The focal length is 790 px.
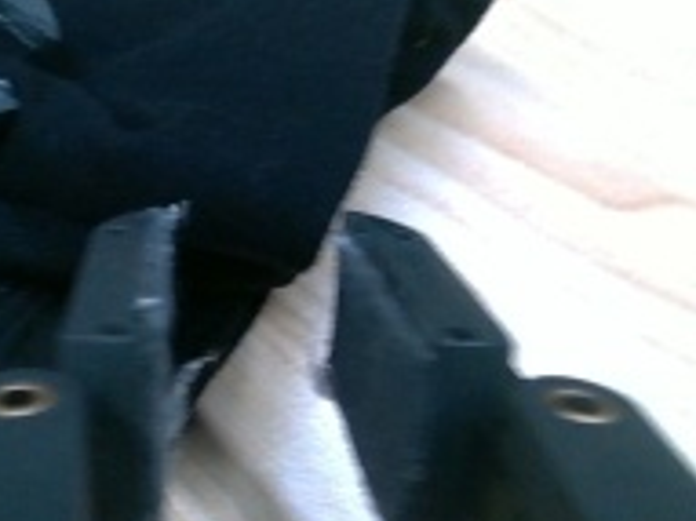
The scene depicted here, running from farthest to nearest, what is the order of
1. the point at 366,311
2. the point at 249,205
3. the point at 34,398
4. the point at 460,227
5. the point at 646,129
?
the point at 646,129 > the point at 460,227 > the point at 249,205 > the point at 366,311 > the point at 34,398

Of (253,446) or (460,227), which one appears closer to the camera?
(253,446)

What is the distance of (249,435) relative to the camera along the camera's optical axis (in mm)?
134

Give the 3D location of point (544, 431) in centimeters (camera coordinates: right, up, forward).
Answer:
(1.6, -1.4, 7.2)

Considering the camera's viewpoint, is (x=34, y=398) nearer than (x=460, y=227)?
Yes

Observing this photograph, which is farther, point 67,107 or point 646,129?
point 646,129

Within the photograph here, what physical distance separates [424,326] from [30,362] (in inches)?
2.50

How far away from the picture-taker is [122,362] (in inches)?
2.86

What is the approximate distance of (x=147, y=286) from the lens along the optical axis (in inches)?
3.26

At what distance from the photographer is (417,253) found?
95 mm

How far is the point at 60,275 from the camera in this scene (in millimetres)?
118

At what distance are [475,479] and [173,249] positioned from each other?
48 mm

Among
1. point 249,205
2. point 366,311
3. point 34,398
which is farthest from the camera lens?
point 249,205

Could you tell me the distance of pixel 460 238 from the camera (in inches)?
6.39

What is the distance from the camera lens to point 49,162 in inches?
4.52

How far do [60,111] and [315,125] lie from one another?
4.0 centimetres

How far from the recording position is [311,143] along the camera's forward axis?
0.403ft

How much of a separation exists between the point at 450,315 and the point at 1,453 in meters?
0.044

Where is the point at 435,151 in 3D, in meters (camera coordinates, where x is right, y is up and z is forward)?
(0.017, 0.023, 0.174)

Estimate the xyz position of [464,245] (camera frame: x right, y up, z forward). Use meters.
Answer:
(0.022, 0.003, 0.161)

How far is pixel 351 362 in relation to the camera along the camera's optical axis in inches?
3.77

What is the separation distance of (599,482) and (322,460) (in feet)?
0.238

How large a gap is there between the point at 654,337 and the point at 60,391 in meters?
0.118
